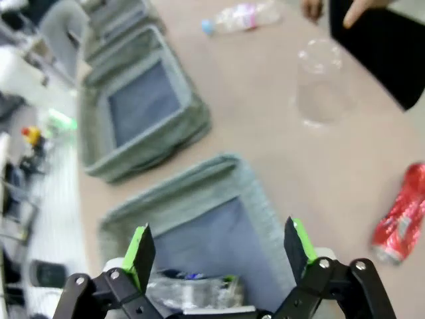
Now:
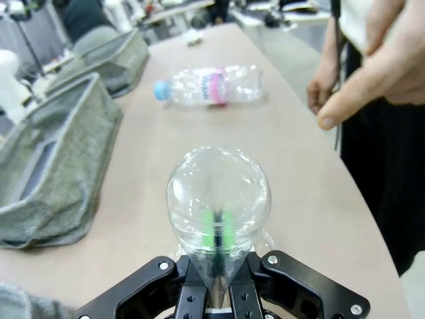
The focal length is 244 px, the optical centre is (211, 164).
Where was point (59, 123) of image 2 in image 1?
[114, 76]
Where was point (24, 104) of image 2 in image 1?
[44, 84]
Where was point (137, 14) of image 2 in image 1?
out of view
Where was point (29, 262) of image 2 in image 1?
[167, 169]
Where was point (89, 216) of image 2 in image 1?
[208, 114]
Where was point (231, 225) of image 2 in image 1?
[331, 66]
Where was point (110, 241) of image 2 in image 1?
[234, 120]
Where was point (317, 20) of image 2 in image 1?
out of view
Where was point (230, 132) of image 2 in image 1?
[272, 42]
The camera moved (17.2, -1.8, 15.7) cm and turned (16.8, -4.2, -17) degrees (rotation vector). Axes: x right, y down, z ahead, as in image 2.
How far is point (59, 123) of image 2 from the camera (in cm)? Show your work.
In image 1: (114, 76)
Lens distortion: too large to triangulate
Estimated depth ≈ 43.0 cm
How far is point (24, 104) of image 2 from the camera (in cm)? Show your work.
In image 1: (44, 84)
Lens distortion: too large to triangulate
Estimated depth ≈ 62.2 cm
